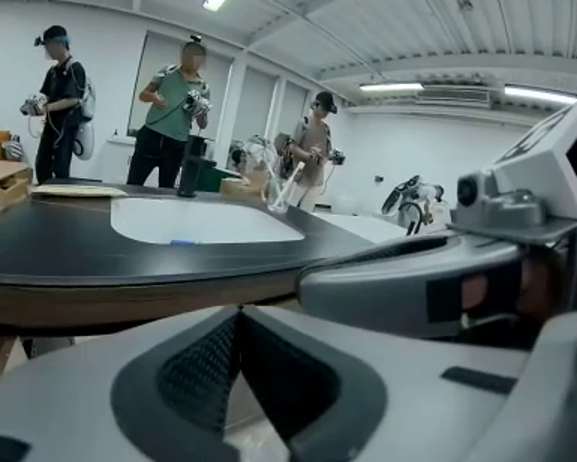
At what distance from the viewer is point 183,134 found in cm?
158.7

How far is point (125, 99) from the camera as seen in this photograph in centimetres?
242.4

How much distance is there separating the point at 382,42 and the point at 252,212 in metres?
3.618

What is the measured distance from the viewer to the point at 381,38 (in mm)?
2523

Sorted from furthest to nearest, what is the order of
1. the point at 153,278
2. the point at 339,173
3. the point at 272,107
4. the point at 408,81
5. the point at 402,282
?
the point at 339,173 → the point at 272,107 → the point at 408,81 → the point at 153,278 → the point at 402,282

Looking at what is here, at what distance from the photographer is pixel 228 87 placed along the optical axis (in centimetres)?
344.4

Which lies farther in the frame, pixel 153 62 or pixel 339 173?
pixel 339 173

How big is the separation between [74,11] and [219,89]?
8.910 ft

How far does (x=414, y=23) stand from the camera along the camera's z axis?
6.591 feet

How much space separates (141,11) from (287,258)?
3.931 m

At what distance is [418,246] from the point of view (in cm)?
13.1

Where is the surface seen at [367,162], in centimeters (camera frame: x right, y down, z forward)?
(178.2, -144.5, 489.5)

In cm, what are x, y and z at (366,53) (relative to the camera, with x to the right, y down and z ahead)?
(141.0, -275.9, 303.7)

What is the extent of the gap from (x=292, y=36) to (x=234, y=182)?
2.503 meters

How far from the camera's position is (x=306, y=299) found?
0.389 feet

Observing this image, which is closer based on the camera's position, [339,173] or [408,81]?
[408,81]

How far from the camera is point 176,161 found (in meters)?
1.690

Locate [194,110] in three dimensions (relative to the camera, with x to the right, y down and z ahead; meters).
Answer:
(-0.714, -0.951, 1.512)

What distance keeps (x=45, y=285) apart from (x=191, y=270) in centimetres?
16.5

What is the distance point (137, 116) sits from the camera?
266.9 centimetres

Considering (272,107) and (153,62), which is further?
(272,107)

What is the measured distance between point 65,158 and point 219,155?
9.025 ft

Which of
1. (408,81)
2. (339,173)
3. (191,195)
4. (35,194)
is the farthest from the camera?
(339,173)
